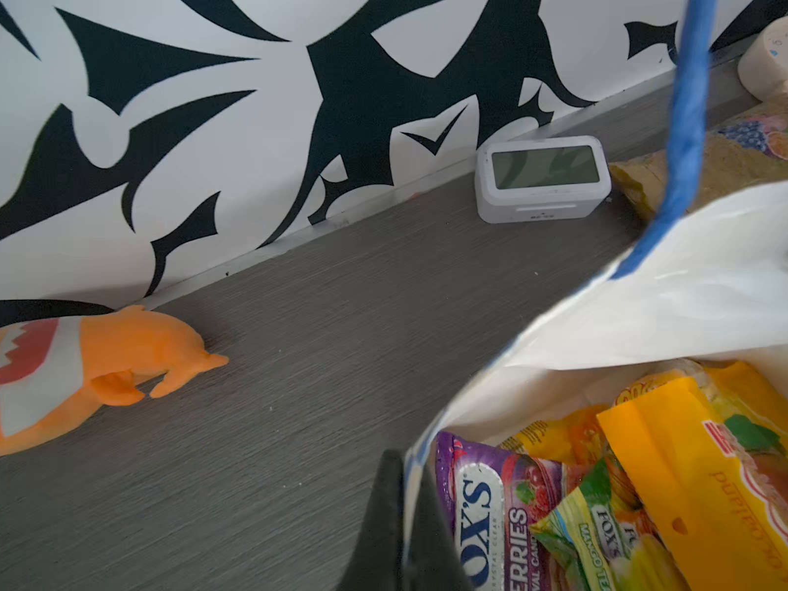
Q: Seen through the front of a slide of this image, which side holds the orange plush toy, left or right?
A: Left.
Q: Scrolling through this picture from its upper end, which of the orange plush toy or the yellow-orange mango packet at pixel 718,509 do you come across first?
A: The orange plush toy.
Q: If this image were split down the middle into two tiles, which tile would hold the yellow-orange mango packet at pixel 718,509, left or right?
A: Right.
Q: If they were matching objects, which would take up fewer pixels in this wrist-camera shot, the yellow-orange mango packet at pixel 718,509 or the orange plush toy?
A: The orange plush toy.
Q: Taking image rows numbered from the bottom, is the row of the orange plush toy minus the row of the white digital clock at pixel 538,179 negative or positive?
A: Negative.
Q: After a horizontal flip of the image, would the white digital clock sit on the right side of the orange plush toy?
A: No.
